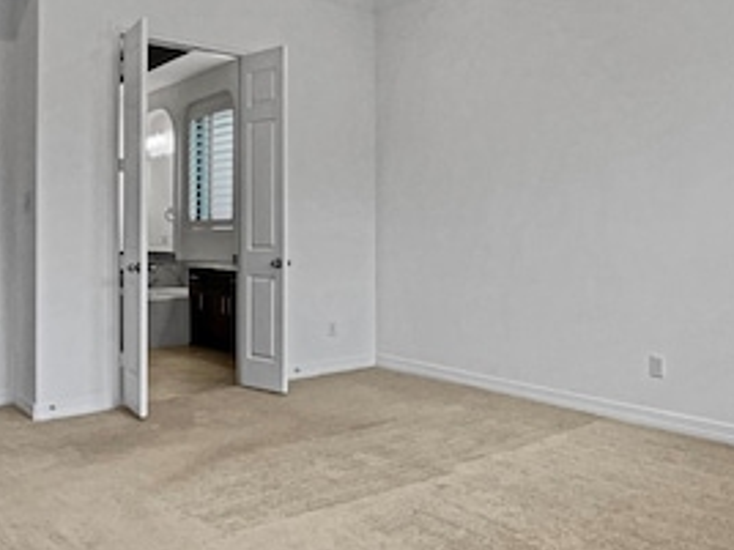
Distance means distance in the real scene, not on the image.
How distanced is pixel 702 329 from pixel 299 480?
93.1 inches

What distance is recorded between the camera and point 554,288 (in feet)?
15.9

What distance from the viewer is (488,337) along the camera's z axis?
5.30 meters

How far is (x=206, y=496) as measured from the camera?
3.23 metres

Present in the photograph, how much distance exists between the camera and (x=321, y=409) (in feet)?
15.8

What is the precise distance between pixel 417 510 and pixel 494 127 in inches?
121

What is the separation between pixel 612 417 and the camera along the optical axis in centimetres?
448

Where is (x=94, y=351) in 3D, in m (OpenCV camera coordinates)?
(-1.74, 0.49, 4.85)

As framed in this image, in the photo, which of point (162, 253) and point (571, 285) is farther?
point (162, 253)

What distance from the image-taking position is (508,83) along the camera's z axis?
5.12 meters

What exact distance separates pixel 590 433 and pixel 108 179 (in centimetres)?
338

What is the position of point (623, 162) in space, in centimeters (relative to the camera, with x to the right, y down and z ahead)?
(158, -69, 441)

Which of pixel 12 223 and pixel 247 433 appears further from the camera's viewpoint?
pixel 12 223

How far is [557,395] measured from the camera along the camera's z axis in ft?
15.8

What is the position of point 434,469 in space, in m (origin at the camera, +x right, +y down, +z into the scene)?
(0.34, 0.94, 3.58)

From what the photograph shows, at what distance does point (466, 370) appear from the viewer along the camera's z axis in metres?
5.47

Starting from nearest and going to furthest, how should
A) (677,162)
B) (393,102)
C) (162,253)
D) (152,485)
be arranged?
(152,485), (677,162), (393,102), (162,253)

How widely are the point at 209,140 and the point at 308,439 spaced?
4925mm

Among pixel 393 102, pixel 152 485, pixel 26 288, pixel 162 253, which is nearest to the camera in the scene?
pixel 152 485

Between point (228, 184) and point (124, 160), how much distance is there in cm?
313

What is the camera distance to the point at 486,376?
17.4 feet

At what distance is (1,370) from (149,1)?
2677 millimetres

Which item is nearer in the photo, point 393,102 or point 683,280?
point 683,280
